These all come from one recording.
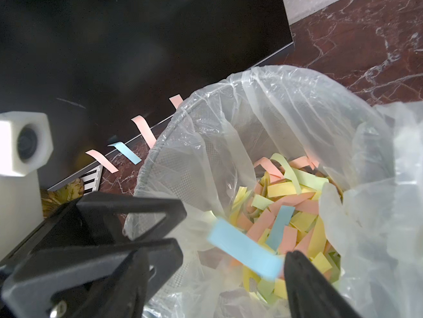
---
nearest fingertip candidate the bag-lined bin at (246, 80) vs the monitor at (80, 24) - the bag-lined bin
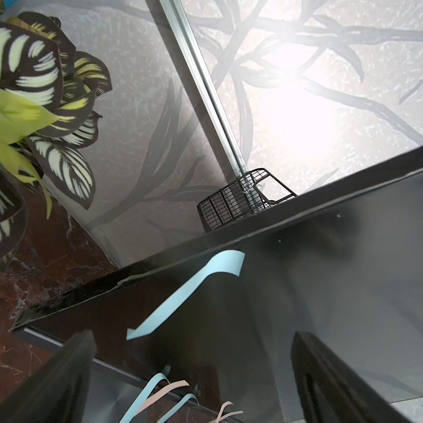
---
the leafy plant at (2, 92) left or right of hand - left
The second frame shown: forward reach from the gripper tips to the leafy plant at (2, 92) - 0.09 metres
